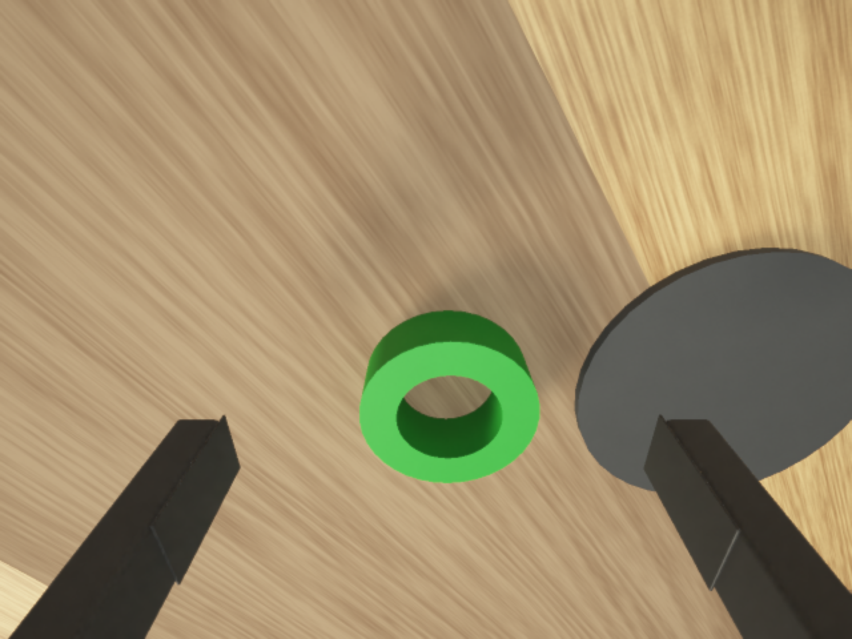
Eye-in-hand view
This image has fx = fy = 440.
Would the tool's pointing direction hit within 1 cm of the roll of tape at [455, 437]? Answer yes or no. no
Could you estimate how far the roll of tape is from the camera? roughly 14.8 cm
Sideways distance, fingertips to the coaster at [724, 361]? 9.1 cm right
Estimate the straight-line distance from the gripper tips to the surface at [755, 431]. roughly 11.9 cm
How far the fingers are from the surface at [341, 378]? roughly 4.7 cm
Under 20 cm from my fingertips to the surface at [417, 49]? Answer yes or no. yes
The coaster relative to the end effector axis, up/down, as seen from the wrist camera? 0.5 cm up
